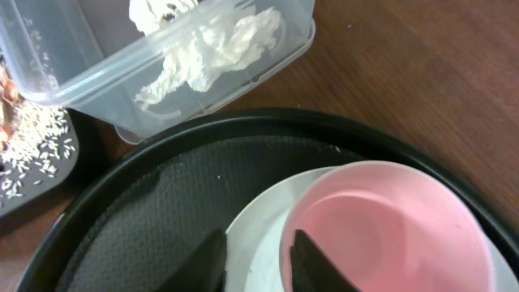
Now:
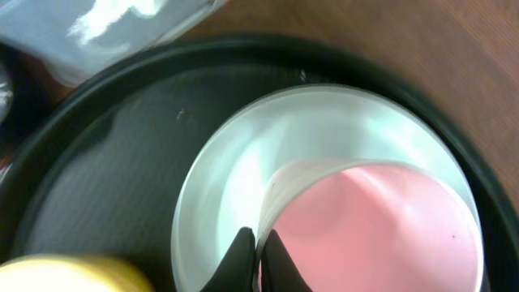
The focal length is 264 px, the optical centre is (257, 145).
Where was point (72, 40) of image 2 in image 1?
[133, 107]
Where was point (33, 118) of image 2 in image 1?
[92, 170]
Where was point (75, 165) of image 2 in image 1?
[119, 217]
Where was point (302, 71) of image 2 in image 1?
[336, 147]
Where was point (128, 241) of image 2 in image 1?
out of view
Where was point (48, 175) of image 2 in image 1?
[94, 224]
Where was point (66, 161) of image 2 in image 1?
[112, 212]
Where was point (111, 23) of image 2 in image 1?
[168, 94]
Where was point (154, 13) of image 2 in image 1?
[205, 87]
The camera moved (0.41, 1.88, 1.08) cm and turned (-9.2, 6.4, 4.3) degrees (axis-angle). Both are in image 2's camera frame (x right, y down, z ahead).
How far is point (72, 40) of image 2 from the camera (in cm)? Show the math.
Same point in image 1: (133, 107)
Lens distortion: small
Without the rotation = (133, 107) rotated by (9.2, -6.4, -4.3) degrees = (85, 70)
Disparity in y = 70 - 40 = 30 px
Pixels from centre = 70 - 145 = -75 px
Depth = (focal length * move down - pixels from centre * move ahead) / disparity = (264 * 1.88 - (-75) * 1.08) / 30 = (496.32 - (-81)) / 30 = 577.32 / 30 = 19.2 cm
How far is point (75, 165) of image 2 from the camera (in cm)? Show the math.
Same point in image 1: (119, 217)
Lens distortion: small
Without the rotation = (119, 217) rotated by (9.2, -6.4, -4.3) degrees = (89, 188)
Disparity in y = 188 - 165 = 23 px
Pixels from centre = 188 - 145 = 43 px
Depth = (focal length * move down - pixels from centre * move ahead) / disparity = (264 * 1.88 - 43 * 1.08) / 23 = (496.32 - 46.44) / 23 = 449.88 / 23 = 19.6 cm
